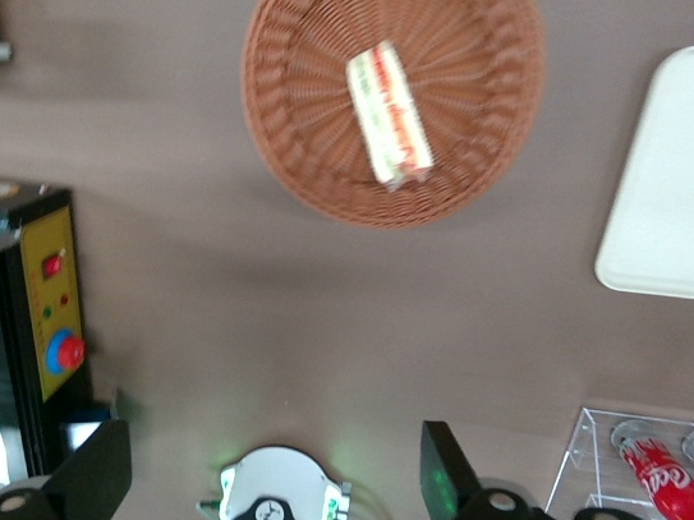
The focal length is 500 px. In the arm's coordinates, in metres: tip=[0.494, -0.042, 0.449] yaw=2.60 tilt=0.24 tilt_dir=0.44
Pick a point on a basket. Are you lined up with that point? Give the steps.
Basket: at (300, 148)
Going straight down, the gripper lands at: (354, 181)
Offset right in the picture ≈ -0.060 m
Offset up in the picture ≈ 0.037 m
Picture right, in the arm's axes = (cos(yaw), sin(yaw)) = (cos(2.60), sin(2.60)) = (-0.857, 0.516)
Picture up, in the arm's axes = (-sin(yaw), cos(yaw)) = (-0.516, -0.857)
Move = offset right × picture right + offset up × picture up = -0.060 × (-0.857, 0.516) + 0.037 × (-0.516, -0.857) = (0.032, -0.063) m
Target = tip + move = (0.494, -0.042) + (0.032, -0.063) = (0.526, -0.105) m
Length of the move = √(0.032² + (-0.063)²) = 0.071 m
Lined up (within 0.02 m)? 0.071 ≥ 0.02, so no
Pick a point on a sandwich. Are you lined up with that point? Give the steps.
Sandwich: at (391, 113)
Going straight down, the gripper lands at: (354, 181)
Offset right in the picture ≈ 0.039 m
Offset up in the picture ≈ 0.079 m
Picture right, in the arm's axes = (cos(yaw), sin(yaw)) = (cos(2.60), sin(2.60)) = (-0.857, 0.516)
Picture up, in the arm's axes = (-sin(yaw), cos(yaw)) = (-0.516, -0.857)
Move = offset right × picture right + offset up × picture up = 0.039 × (-0.857, 0.516) + 0.079 × (-0.516, -0.857) = (-0.074, -0.048) m
Target = tip + move = (0.494, -0.042) + (-0.074, -0.048) = (0.420, -0.090) m
Length of the move = √((-0.074)² + (-0.048)²) = 0.088 m
Lined up (within 0.02 m)? 0.088 ≥ 0.02, so no
